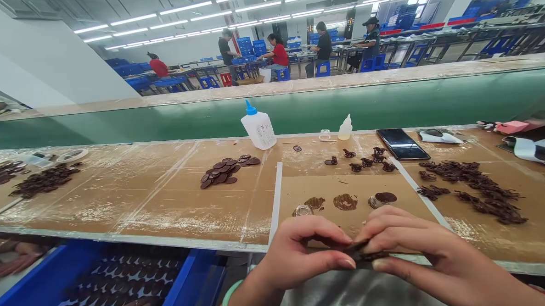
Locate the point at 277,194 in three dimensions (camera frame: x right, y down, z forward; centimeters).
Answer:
(1.4, 13.0, 35.2)

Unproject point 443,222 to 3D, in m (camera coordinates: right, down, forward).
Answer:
(0.303, 0.164, 0.238)

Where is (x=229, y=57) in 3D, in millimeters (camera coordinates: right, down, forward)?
(-920, -2747, 3137)

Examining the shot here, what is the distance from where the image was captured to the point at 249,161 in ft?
1.528

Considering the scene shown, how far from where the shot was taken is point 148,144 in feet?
2.274

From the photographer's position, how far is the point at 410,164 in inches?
13.33

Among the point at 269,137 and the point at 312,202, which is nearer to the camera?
the point at 312,202

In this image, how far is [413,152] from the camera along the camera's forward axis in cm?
36.0

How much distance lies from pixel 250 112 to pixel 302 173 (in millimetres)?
257

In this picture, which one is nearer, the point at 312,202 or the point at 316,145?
the point at 312,202

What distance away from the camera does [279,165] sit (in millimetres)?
427

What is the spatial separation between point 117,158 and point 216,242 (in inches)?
25.56

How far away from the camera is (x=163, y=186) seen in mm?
455

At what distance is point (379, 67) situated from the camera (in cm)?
322.7

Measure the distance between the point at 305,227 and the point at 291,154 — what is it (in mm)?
305

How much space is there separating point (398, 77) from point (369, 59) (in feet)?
9.991

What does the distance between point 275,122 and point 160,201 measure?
0.550 meters

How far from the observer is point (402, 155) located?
36.2cm

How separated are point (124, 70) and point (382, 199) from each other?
39.542ft

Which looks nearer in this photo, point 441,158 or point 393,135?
point 441,158

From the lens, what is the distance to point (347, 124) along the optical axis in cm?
41.2
